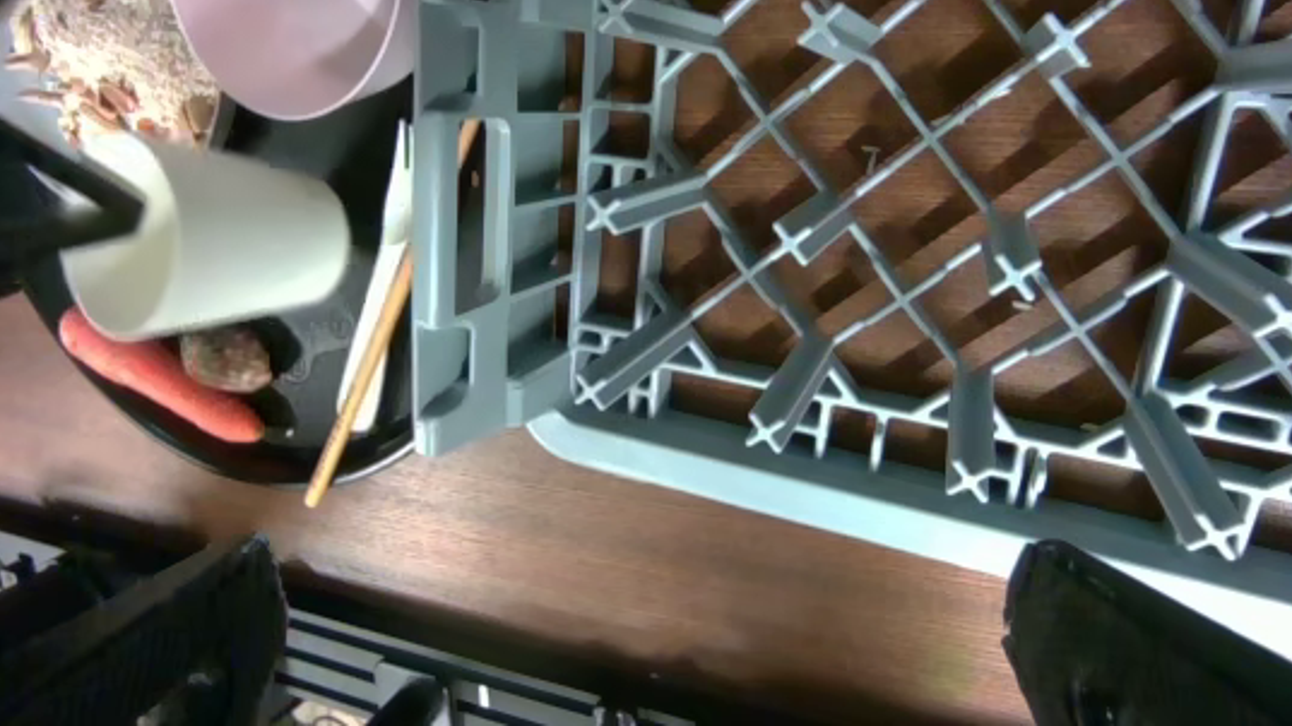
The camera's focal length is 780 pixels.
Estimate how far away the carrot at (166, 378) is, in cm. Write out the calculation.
Physical size ≈ 12.8 cm
Edges: (61, 322), (263, 430)
Size in the image = √((263 - 61)² + (430 - 322)²) = 229 px
Distance from the camera = focal length · physical size / size in the image = 780 · 12.8 / 229 = 43.6 cm
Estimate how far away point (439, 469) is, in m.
0.387
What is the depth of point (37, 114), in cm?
41.9
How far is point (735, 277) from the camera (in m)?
0.290
